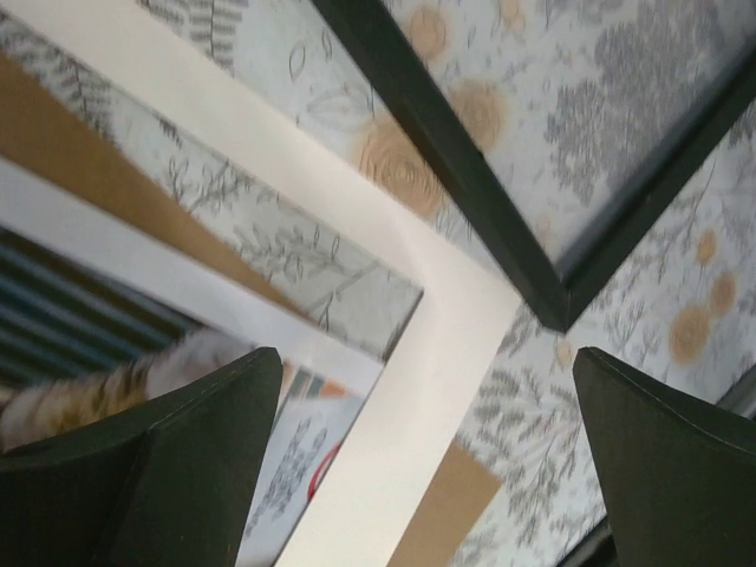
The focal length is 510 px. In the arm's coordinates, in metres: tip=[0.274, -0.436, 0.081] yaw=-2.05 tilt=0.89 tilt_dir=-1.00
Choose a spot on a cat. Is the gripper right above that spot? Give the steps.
Cat: at (57, 406)
Spot straight below the gripper: (347, 317)
Gap right in the picture ≈ -0.097 m
Gap up in the picture ≈ -0.019 m
Picture right, in the arm's axes = (cos(yaw), sin(yaw)) = (cos(-2.05), sin(-2.05)) = (-0.461, -0.887)
Picture up, in the arm's axes = (-sin(yaw), cos(yaw)) = (0.887, -0.461)
Move = gap right · picture right + gap up · picture up = -0.097 · (-0.461, -0.887) + (-0.019) · (0.887, -0.461) = (0.028, 0.095) m
New position = tip + move = (0.274, -0.436) + (0.028, 0.095) = (0.302, -0.341) m
Length of the move = √(0.028² + 0.095²) = 0.099 m
Lined up (within 0.02 m)? 0.099 ≥ 0.02, so no
